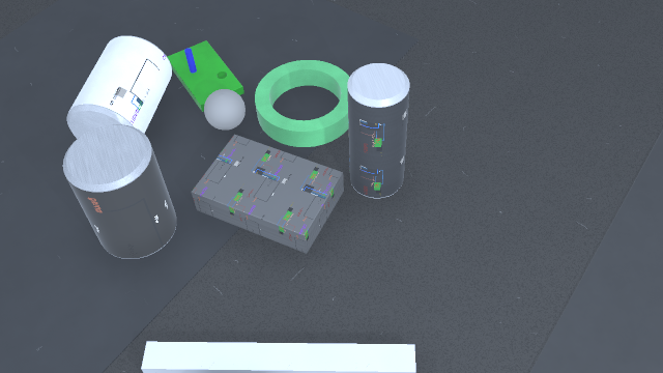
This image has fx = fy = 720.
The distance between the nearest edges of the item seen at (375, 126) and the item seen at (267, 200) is 1.0 cm.
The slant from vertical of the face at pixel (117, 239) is 0°.
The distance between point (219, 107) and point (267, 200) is 12.7 cm.
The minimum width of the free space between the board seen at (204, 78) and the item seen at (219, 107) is 1.2 cm.
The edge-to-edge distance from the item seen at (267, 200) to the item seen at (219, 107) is 2.4 cm.
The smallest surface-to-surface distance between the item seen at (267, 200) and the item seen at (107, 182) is 2.0 cm.
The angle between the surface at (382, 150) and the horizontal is 90°.
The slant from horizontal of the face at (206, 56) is 0°.
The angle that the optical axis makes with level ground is 52°.
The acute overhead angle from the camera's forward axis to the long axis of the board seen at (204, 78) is 29°.
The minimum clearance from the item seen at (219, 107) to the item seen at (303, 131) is 1.1 cm.
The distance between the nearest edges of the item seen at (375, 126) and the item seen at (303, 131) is 4.1 cm.
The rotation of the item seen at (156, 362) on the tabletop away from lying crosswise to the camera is 2°.
